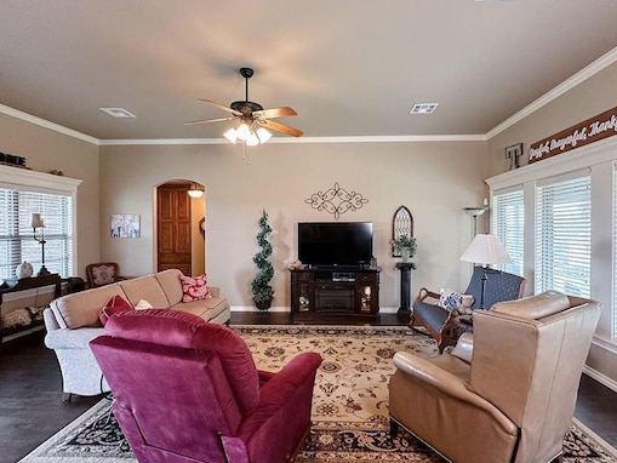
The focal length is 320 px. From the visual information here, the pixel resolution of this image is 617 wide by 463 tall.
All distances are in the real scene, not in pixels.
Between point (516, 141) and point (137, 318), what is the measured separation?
5.01 m

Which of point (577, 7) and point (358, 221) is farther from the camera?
point (358, 221)

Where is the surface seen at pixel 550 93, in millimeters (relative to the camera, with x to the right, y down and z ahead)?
(2854, -1615, 3582)

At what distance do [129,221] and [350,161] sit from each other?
4142 millimetres

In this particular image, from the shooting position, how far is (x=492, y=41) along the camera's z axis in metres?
2.61

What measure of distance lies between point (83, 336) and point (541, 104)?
17.9ft

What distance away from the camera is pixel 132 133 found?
5.59 metres

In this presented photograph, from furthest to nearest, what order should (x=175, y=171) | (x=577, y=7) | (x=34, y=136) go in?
1. (x=175, y=171)
2. (x=34, y=136)
3. (x=577, y=7)

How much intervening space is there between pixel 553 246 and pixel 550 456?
8.60 feet

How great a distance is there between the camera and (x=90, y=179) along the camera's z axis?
590 cm

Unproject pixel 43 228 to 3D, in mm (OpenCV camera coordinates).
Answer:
(-3884, -43, 5010)

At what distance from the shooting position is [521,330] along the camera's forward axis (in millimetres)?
1419

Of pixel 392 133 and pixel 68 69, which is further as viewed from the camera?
pixel 392 133

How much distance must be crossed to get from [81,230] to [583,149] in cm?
715

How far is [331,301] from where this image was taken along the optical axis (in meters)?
5.17

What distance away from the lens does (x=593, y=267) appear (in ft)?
9.70

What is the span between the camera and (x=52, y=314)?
115 inches

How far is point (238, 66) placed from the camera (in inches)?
124

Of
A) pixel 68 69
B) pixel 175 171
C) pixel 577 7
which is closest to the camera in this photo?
pixel 577 7

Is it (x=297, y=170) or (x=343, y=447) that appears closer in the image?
(x=343, y=447)

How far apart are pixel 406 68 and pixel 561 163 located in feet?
6.72

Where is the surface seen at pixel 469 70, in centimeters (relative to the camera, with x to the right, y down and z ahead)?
(163, -162, 313)

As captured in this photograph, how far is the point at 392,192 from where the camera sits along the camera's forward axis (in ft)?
18.1
